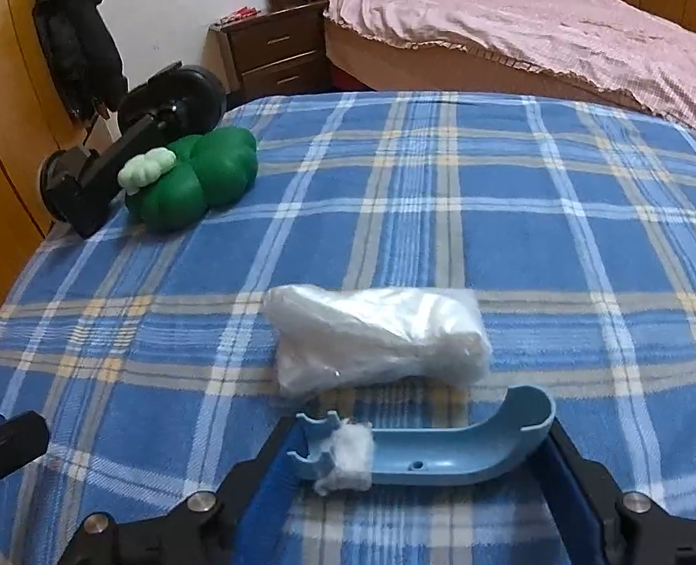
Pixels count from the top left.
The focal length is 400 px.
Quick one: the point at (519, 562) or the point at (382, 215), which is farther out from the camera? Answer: point at (382, 215)
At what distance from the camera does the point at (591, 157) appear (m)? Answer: 0.218
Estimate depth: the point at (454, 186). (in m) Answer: 0.209
